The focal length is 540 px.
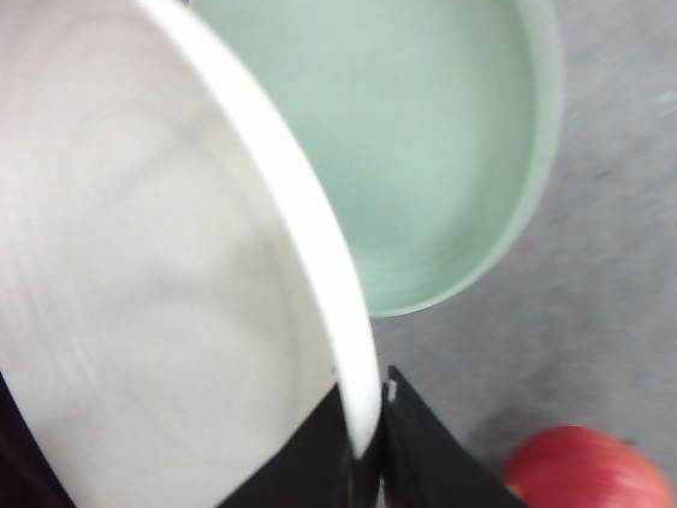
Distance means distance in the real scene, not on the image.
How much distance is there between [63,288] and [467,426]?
22.7cm

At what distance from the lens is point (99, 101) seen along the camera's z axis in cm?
15.9

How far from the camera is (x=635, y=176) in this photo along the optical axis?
1.319 feet

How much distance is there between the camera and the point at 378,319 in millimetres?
339

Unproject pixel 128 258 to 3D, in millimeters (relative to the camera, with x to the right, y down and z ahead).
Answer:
(-67, 1, 179)

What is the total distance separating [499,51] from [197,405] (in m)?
0.182

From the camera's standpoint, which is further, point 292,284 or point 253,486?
point 292,284

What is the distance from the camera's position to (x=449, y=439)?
9.2 cm

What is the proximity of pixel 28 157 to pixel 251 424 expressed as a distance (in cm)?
11.7

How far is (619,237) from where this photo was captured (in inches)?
14.94

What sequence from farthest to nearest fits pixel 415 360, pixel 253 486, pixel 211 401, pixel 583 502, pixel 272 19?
1. pixel 415 360
2. pixel 272 19
3. pixel 583 502
4. pixel 211 401
5. pixel 253 486

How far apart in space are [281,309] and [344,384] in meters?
0.051

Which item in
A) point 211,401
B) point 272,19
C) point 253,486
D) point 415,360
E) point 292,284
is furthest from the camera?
point 415,360

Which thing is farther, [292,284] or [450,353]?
[450,353]

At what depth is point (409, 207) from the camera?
0.286m

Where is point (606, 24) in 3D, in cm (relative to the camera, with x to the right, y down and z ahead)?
(23.1, -19.8, 46.1)

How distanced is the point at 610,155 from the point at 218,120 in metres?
0.362

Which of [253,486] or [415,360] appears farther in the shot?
[415,360]

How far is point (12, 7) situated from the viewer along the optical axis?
0.154m

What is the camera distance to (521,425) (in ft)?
1.058

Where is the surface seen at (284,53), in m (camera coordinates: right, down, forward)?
(-0.029, -0.107, 0.295)

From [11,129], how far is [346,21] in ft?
0.520

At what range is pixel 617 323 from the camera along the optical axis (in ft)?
1.162
